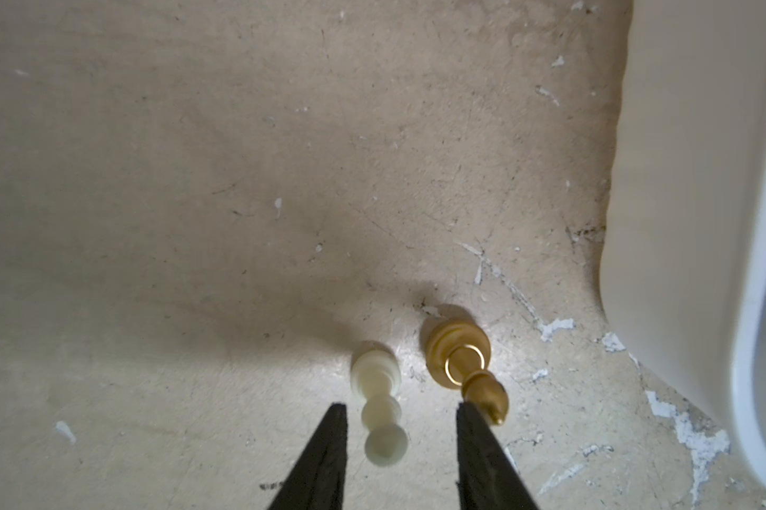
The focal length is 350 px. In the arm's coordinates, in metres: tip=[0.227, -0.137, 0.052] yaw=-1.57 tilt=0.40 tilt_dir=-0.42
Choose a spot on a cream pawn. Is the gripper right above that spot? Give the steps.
Cream pawn: pixel (375, 365)
Where the gripper would land: (389, 357)
Gap right in the image ≈ -0.005 m
Gap up in the image ≈ -0.002 m
Image right, in the arm's axes = (cos(yaw), sin(yaw)) = (cos(-1.57), sin(-1.57)) = (0.001, -1.000)
Image up, in the arm's axes = (-sin(yaw), cos(yaw)) = (1.000, 0.001)
Move = gap right × image right + gap up × image up = -0.005 × (0.001, -1.000) + (-0.002) × (1.000, 0.001) = (-0.002, 0.005) m
Goal = tip + move = (0.227, -0.137) + (-0.002, 0.005) = (0.225, -0.132) m
Length of the move = √((-0.002)² + 0.005²) = 0.005 m
Lined up (within 0.02 m)? 0.005 < 0.02, so yes
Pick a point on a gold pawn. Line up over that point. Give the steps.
Gold pawn: pixel (455, 352)
Where the gripper would land: (389, 357)
Gap right in the image ≈ 0.023 m
Gap up in the image ≈ 0.004 m
Image right, in the arm's axes = (cos(yaw), sin(yaw)) = (cos(-1.57), sin(-1.57)) = (0.001, -1.000)
Image up, in the arm's axes = (-sin(yaw), cos(yaw)) = (1.000, 0.001)
Move = gap right × image right + gap up × image up = 0.023 × (0.001, -1.000) + 0.004 × (1.000, 0.001) = (0.004, -0.023) m
Goal = tip + move = (0.227, -0.137) + (0.004, -0.023) = (0.231, -0.160) m
Length of the move = √(0.004² + (-0.023)²) = 0.023 m
Lined up to begin with (within 0.02 m)? 0.023 ≥ 0.02, so no
